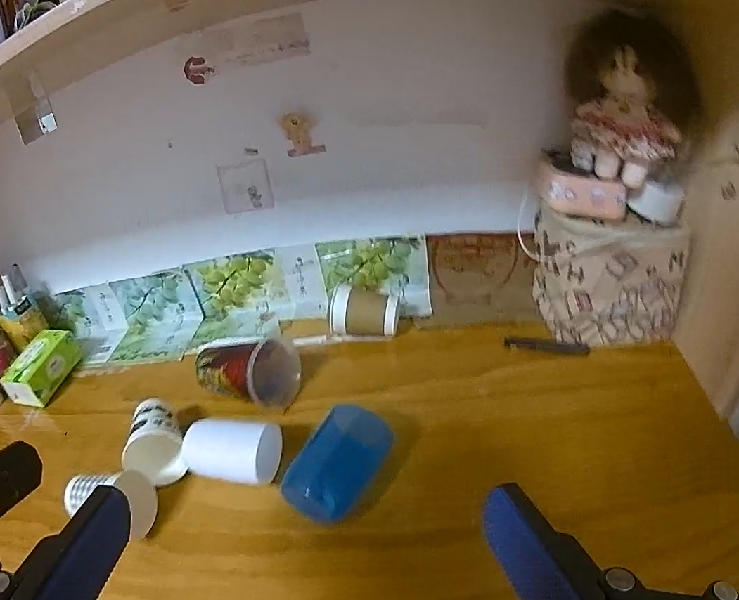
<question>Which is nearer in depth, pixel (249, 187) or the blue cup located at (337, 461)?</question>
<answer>the blue cup located at (337, 461)</answer>
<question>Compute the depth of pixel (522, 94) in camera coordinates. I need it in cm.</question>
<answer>49.8 cm</answer>
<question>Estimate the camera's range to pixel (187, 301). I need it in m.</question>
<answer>0.673 m</answer>
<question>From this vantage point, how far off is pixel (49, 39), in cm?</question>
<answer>21.4 cm</answer>
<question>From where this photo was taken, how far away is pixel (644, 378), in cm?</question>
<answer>46.5 cm</answer>
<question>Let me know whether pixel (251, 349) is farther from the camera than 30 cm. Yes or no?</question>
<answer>yes</answer>
